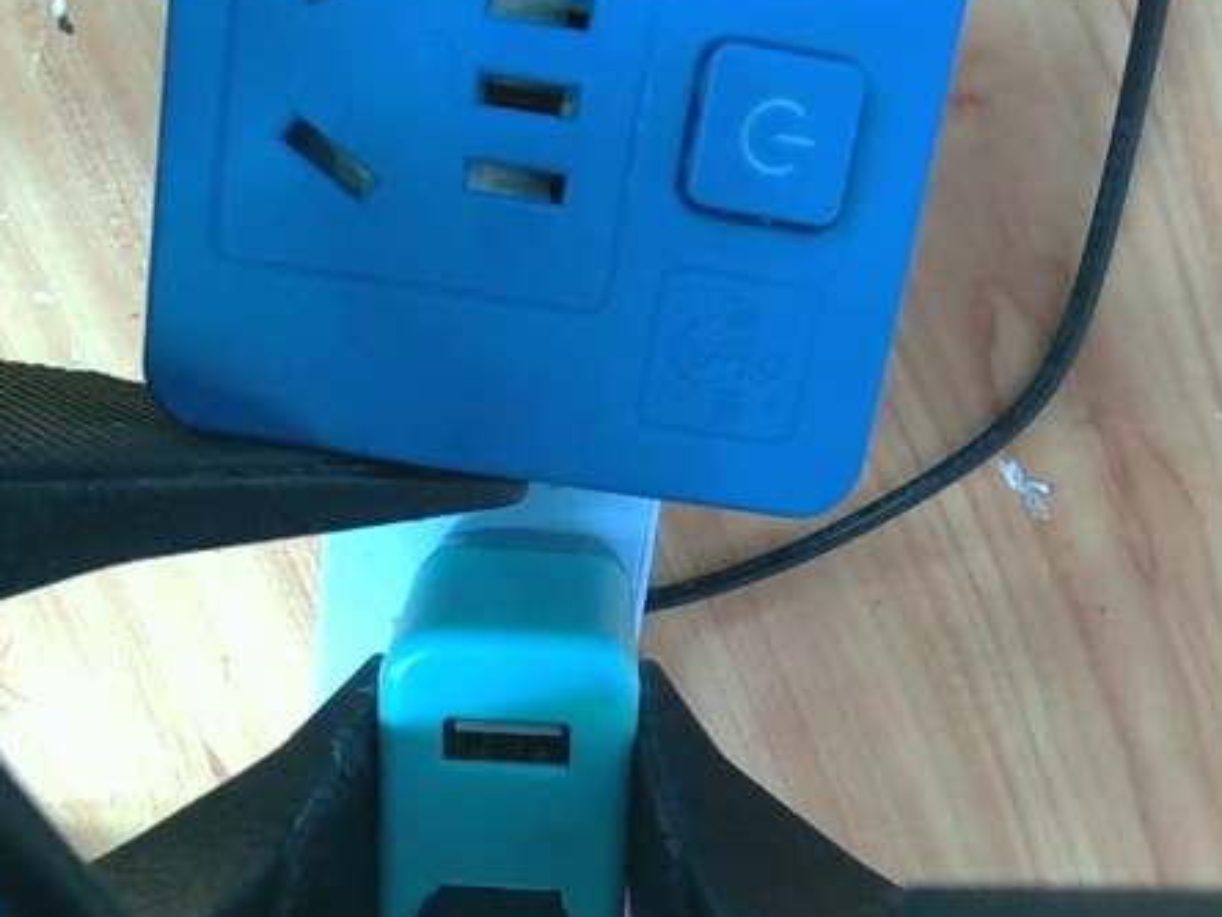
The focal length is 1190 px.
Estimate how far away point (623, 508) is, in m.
0.135
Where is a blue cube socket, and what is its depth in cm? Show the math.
Position in the image: (551, 106)
Endpoints: (160, 134), (922, 197)
Span in pixels = √((922 − 160)² + (197 − 134)²) = 765 px
True span ≈ 5.8 cm
Depth = focal length × true span / span in pixels = 1190 × 5.8 / 765 = 9.0 cm
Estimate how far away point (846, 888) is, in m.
0.078
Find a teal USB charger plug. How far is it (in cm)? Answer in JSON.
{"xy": [510, 656], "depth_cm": 11.5}
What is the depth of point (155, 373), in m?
0.094
